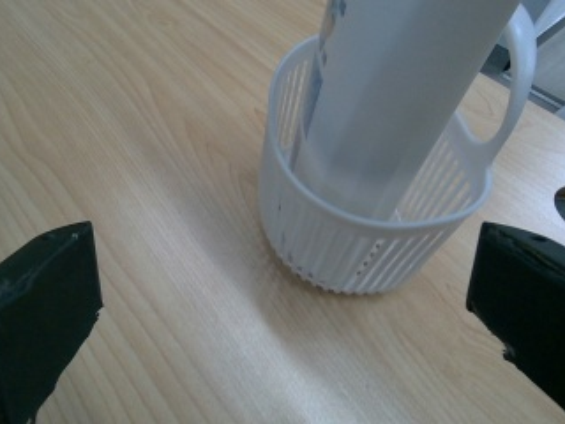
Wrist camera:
i need the depth for the spot at pixel (534, 218)
A rough figure will do. Spell it out.
twenty-nine centimetres
How far off is the spot at pixel (246, 22) from the spot at pixel (67, 400)? A rough figure will do. Spell it out.
thirty-seven centimetres
Camera distance of the spot at pixel (246, 22)? A rough figure will do. Spell it out.
forty centimetres
For my depth test, please say which of the spot at pixel (467, 151) and the spot at pixel (401, 99) is the farther object.
the spot at pixel (467, 151)
If I'm looking through this camera, how far away is the spot at pixel (119, 348)? A rough figure will do. Spell it out.
twenty centimetres
